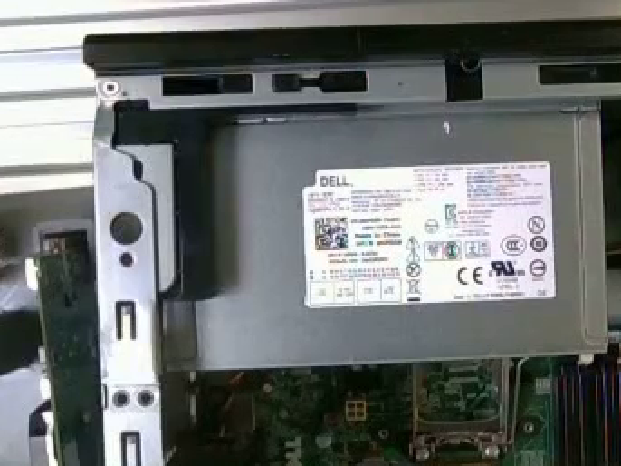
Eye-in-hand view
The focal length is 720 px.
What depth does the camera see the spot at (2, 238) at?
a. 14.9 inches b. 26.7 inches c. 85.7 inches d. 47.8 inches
a. 14.9 inches
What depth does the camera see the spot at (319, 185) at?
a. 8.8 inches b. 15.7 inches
a. 8.8 inches
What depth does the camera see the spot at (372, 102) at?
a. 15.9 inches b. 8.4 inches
b. 8.4 inches
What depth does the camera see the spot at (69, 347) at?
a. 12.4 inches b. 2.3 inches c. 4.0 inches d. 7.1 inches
a. 12.4 inches
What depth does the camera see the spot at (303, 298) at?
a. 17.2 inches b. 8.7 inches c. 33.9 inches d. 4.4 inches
b. 8.7 inches
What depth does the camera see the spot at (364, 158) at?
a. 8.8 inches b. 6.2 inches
a. 8.8 inches
